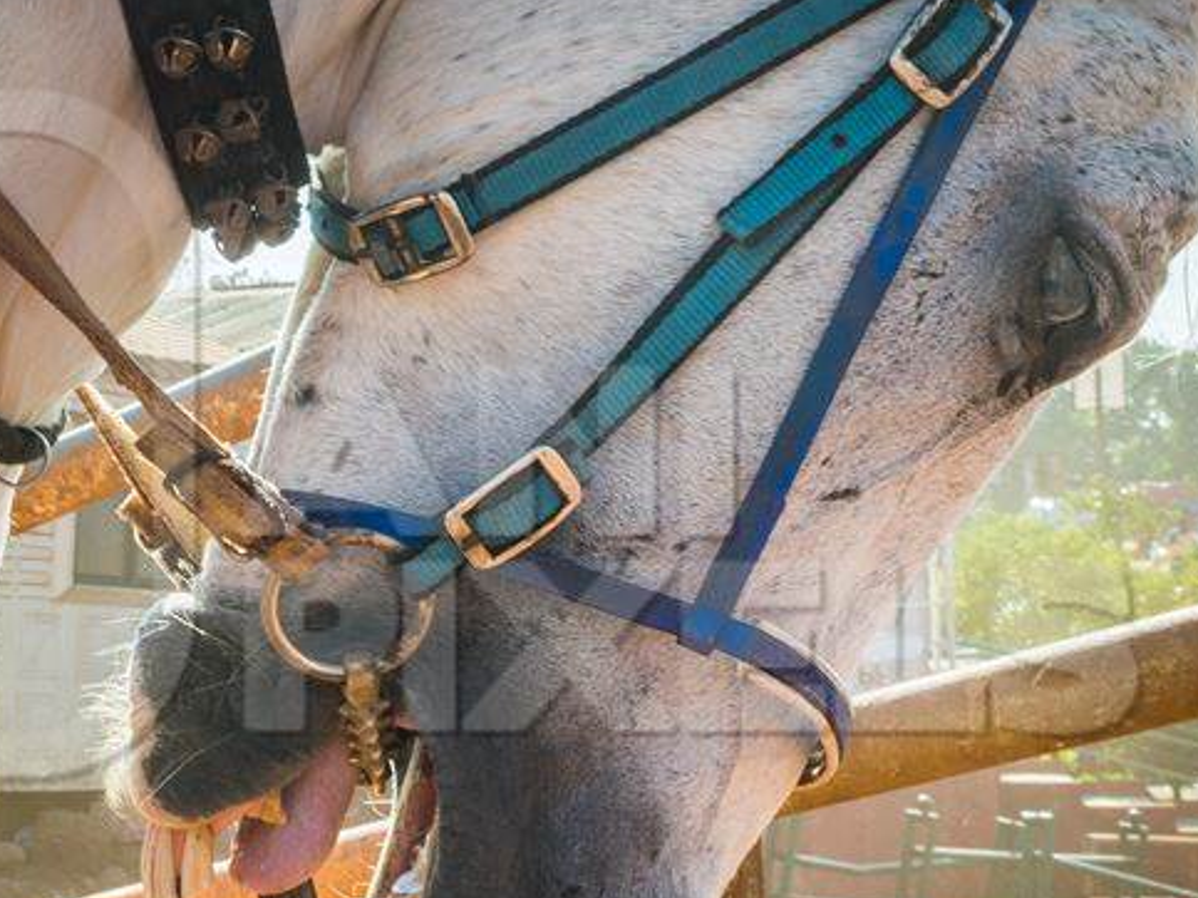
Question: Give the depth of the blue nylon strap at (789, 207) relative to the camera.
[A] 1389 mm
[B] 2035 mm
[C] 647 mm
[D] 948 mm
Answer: D

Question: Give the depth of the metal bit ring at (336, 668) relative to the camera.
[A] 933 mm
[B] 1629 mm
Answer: A

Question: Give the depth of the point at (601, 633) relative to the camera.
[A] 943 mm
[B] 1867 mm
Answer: A

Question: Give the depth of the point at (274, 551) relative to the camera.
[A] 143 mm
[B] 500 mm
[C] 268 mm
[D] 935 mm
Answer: D

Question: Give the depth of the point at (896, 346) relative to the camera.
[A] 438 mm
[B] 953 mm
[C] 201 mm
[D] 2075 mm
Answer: B

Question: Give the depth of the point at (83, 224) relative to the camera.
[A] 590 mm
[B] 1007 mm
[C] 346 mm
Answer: B

